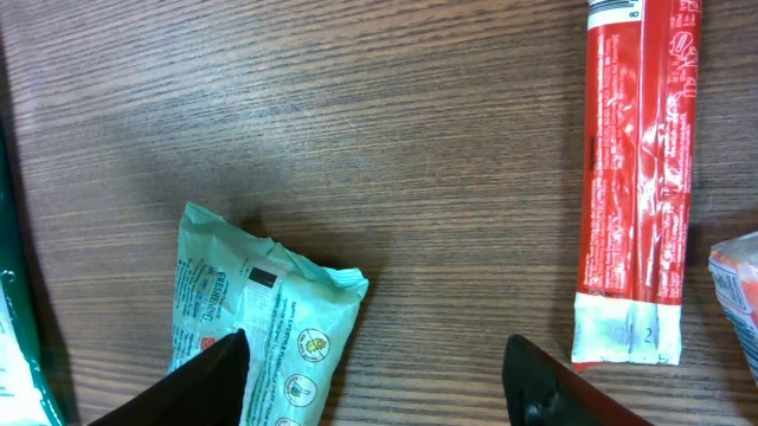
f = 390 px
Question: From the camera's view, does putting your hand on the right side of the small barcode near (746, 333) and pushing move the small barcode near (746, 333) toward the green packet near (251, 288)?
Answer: Yes.

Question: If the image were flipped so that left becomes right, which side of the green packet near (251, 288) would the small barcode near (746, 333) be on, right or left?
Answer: Left.

